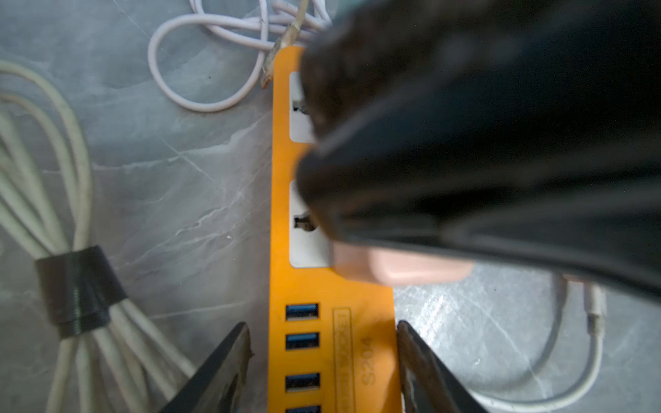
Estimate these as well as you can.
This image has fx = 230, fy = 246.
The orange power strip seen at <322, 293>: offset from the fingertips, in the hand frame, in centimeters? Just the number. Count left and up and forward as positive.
[0.1, 1.8, 0.3]

